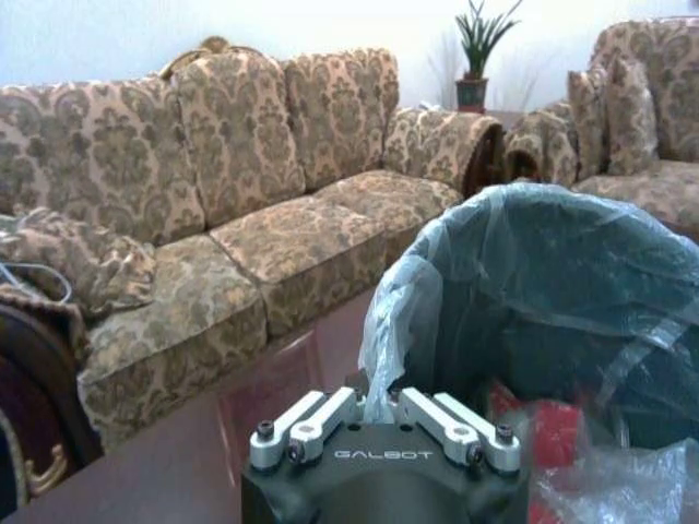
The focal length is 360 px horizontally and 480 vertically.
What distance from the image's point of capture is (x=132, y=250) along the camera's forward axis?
1249 mm

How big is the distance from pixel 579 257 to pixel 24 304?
3.900 ft

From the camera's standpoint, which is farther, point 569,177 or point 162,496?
point 569,177

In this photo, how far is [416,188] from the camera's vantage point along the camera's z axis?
1.771 m

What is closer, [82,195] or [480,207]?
[480,207]

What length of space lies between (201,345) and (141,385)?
17.7 cm

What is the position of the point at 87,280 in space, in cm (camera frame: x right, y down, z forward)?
(-81.1, 3.7, 108.2)

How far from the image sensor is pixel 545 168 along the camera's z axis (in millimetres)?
1789

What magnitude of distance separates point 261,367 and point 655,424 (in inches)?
27.80

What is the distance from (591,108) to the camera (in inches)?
66.71

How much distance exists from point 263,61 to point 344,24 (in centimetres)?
77.2

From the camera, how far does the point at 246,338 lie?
1.194 meters

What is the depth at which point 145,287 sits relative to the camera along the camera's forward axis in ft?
3.823

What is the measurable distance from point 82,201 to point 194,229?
411 mm

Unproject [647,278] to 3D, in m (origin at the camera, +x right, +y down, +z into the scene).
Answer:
(0.199, 0.008, 0.238)

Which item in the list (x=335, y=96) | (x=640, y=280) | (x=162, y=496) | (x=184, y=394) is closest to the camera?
(x=640, y=280)

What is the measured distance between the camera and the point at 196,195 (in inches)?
63.23

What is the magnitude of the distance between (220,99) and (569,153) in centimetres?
168.0

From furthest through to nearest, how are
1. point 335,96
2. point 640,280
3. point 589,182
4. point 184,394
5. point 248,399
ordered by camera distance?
point 335,96
point 589,182
point 184,394
point 248,399
point 640,280

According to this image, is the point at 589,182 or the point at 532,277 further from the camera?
the point at 589,182

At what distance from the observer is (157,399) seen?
1.049 meters

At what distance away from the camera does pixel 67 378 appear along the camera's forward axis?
0.955 meters

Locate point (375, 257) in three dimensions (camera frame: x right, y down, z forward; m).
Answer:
(0.091, -0.022, 1.473)
